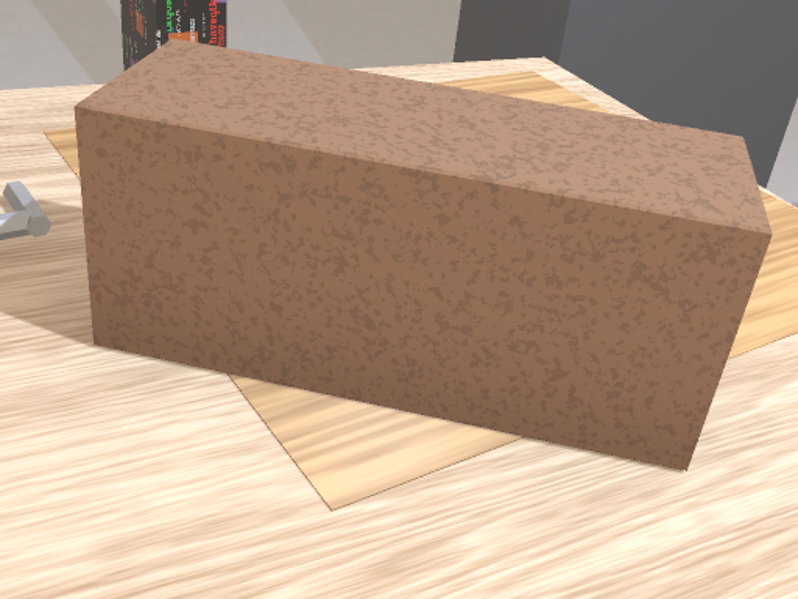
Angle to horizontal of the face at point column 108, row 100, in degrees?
1
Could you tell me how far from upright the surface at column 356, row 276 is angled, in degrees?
0
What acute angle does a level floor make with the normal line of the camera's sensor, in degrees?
32
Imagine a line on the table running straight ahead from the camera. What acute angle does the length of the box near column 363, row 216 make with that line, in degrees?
82
